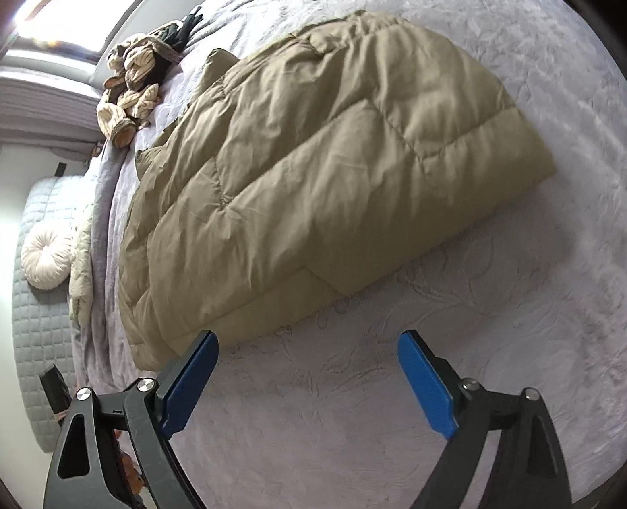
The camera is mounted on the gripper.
Question: Tell me how far into the scene pixel (469, 332) sits, measured from the camera. Tell me briefly.
Answer: Looks like 0.135 m.

Question: Taking depth into account, what's the distance between pixel (192, 239) and pixel (433, 308)? Answer in a sentence.
Answer: My estimate is 0.187 m.

Question: Pixel (321, 267) or pixel (192, 239), which one's closer? Tell me briefly.
Answer: Closer: pixel (321, 267)

Question: Please determine how far apart pixel (469, 332) and pixel (321, 267) are. Tell me briefly.
Answer: approx 0.109 m

Question: Using depth, how far is pixel (110, 332) from pixel (202, 370)? Answer in a sentence.
Answer: I get 0.757 m.

Question: How far does pixel (433, 308) lie from the point of view of this shot? Tell me briefly.
Answer: Around 0.151 m.

